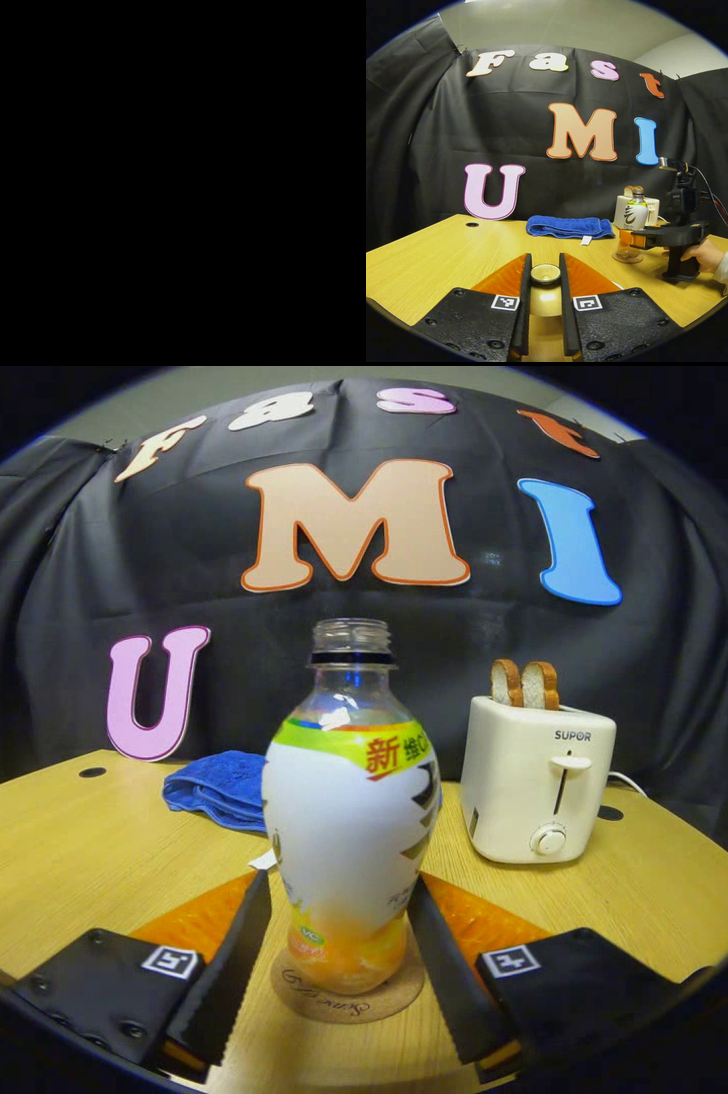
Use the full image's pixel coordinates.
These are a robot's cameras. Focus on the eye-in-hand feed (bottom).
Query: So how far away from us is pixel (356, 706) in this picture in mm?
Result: Judging by eye, pixel (356, 706) is 100 mm from the camera.
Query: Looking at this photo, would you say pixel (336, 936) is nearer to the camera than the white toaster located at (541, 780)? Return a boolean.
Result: true
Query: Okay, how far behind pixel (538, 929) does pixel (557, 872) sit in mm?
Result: The depth gap between pixel (538, 929) and the farther pixel (557, 872) is 186 mm.
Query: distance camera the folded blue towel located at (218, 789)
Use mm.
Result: The folded blue towel located at (218, 789) sits 386 mm from the camera.
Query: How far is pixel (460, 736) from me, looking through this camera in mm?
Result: The depth at pixel (460, 736) is 532 mm.
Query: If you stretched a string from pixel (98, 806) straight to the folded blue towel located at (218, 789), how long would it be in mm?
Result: distance from pixel (98, 806) to the folded blue towel located at (218, 789) is roughly 228 mm
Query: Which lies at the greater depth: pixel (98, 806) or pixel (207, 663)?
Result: As for pixel (98, 806) and pixel (207, 663), the farther away is pixel (207, 663).
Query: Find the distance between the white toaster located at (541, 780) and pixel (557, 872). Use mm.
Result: The distance separating the white toaster located at (541, 780) and pixel (557, 872) is roughly 128 mm.
